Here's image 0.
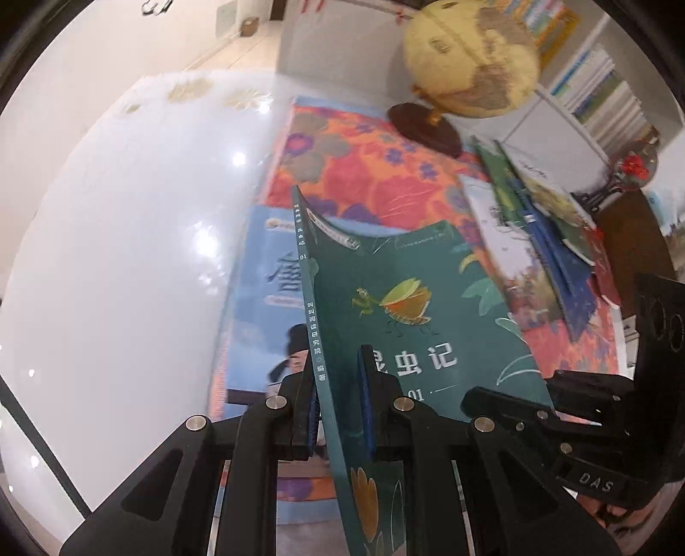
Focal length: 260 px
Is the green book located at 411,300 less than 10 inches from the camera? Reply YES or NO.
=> YES
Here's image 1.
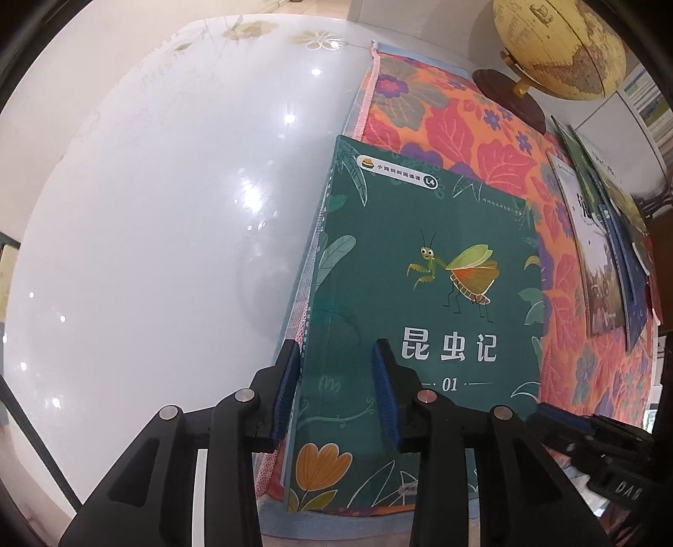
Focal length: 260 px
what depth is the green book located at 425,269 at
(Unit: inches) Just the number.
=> 5.3
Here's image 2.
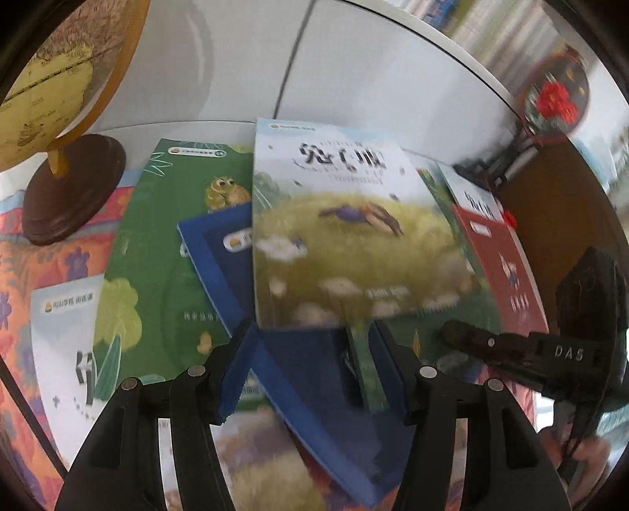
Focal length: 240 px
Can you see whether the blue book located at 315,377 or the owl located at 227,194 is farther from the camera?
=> owl
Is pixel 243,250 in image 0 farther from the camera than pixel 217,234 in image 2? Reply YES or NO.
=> YES
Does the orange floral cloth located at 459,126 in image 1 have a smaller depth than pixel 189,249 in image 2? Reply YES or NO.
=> NO
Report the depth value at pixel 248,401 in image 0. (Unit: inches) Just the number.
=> 6.1
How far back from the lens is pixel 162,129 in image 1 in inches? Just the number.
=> 6.6
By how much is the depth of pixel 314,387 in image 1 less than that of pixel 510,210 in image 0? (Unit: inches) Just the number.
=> 8.0
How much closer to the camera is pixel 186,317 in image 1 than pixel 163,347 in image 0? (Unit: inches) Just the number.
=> 1.3
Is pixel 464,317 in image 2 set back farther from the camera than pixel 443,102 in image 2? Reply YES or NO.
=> NO
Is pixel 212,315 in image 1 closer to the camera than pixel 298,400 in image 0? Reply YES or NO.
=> NO
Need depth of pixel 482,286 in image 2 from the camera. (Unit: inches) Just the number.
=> 8.3
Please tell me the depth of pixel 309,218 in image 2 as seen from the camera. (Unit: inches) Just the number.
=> 7.3
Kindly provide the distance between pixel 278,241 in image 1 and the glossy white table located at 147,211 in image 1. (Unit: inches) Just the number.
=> 4.2
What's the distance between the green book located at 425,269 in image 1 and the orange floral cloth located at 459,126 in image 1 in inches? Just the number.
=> 6.3
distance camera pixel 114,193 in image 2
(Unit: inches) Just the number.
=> 6.3
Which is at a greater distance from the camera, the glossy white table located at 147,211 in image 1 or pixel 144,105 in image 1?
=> pixel 144,105 in image 1
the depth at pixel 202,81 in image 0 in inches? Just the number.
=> 12.1
